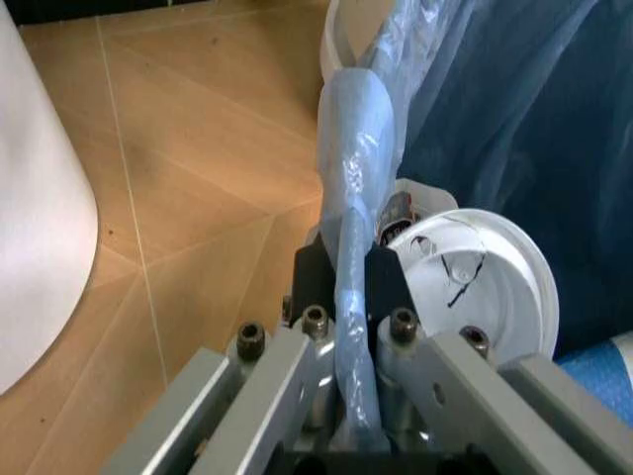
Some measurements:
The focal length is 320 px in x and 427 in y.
What's the depth of point [53, 47] in this frame? No need to be exact. It's about 592 millimeters away.
What's the depth of point [101, 283] in this frame? No need to be exact. It's about 455 millimeters away.
What's the depth of point [41, 367] in this frame? No need to be exact. It's about 406 millimeters away.
What's the depth of point [242, 240] in this frame? No need to be exact. It's about 521 millimeters away.
What's the depth of point [177, 133] in this frame? No need to be exact. It's about 573 millimeters away.
What's the depth of point [265, 212] in this frame? No need to be exact. It's about 548 millimeters away.
